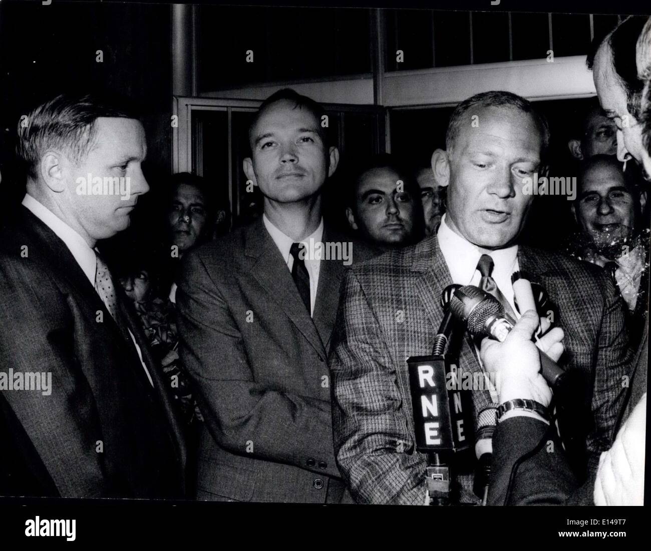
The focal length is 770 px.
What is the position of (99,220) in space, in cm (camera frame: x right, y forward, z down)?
(-68, 232, -17)

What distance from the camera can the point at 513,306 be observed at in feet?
7.51

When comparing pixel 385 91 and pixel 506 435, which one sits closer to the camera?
pixel 506 435

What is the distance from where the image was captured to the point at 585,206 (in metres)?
2.36

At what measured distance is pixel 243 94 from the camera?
7.88ft

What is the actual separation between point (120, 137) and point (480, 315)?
1194 mm

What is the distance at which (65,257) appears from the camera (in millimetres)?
2264

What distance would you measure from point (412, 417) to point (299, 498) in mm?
415

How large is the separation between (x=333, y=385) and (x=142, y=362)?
57 centimetres

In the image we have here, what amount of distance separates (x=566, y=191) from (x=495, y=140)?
27 cm

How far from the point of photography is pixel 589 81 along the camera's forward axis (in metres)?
2.39

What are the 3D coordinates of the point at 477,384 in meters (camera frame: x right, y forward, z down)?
(0.44, 2.24, 0.31)

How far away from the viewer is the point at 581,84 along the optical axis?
7.85ft

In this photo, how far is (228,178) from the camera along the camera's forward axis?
2.34 meters

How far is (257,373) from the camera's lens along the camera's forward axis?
2.24 m

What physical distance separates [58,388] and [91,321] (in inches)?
8.2

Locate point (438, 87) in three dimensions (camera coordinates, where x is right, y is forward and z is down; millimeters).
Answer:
(348, 2387, -579)

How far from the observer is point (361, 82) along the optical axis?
2463mm

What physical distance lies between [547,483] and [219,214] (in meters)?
1.22
